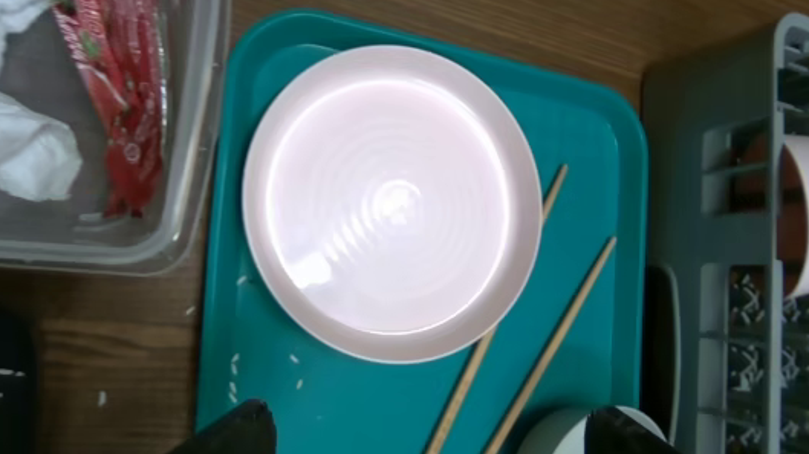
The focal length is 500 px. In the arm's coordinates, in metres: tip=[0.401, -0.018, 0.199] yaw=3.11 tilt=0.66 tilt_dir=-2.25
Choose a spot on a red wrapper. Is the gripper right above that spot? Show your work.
Red wrapper: at (106, 11)
Spot straight below the gripper: (278, 325)
Error right in the picture ≈ -0.085 m
Error up in the picture ≈ 0.148 m
Picture right, in the arm's axes = (cos(yaw), sin(yaw)) = (cos(3.11), sin(3.11)) = (-1.000, 0.032)
Picture up, in the arm's axes = (-sin(yaw), cos(yaw)) = (-0.032, -1.000)
Move = error right × picture right + error up × picture up = -0.085 × (-1.000, 0.032) + 0.148 × (-0.032, -1.000) = (0.080, -0.151) m
Target = tip + move = (0.401, -0.018) + (0.080, -0.151) = (0.481, -0.169) m
Distance to move = √(0.080² + (-0.151)²) = 0.171 m
Lined up (within 0.02 m)? 0.171 ≥ 0.02, so no
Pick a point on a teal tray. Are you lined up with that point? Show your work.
Teal tray: at (358, 418)
Spot straight below the gripper: (278, 325)
Error right in the picture ≈ 0.047 m
Error up in the picture ≈ -0.056 m
Picture right, in the arm's axes = (cos(yaw), sin(yaw)) = (cos(3.11), sin(3.11)) = (-1.000, 0.032)
Picture up, in the arm's axes = (-sin(yaw), cos(yaw)) = (-0.032, -1.000)
Move = error right × picture right + error up × picture up = 0.047 × (-1.000, 0.032) + (-0.056) × (-0.032, -1.000) = (-0.045, 0.058) m
Target = tip + move = (0.401, -0.018) + (-0.045, 0.058) = (0.356, 0.040) m
Distance to move = √((-0.045)² + 0.058²) = 0.073 m
Lined up (within 0.02 m)? 0.073 ≥ 0.02, so no
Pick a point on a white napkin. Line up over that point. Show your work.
White napkin: at (0, 135)
Spot straight below the gripper: (278, 325)
Error right in the picture ≈ -0.114 m
Error up in the picture ≈ 0.081 m
Picture right, in the arm's axes = (cos(yaw), sin(yaw)) = (cos(3.11), sin(3.11)) = (-1.000, 0.032)
Picture up, in the arm's axes = (-sin(yaw), cos(yaw)) = (-0.032, -1.000)
Move = error right × picture right + error up × picture up = -0.114 × (-1.000, 0.032) + 0.081 × (-0.032, -1.000) = (0.111, -0.085) m
Target = tip + move = (0.401, -0.018) + (0.111, -0.085) = (0.512, -0.103) m
Distance to move = √(0.111² + (-0.085)²) = 0.140 m
Lined up already (within 0.02 m)? 0.140 ≥ 0.02, so no
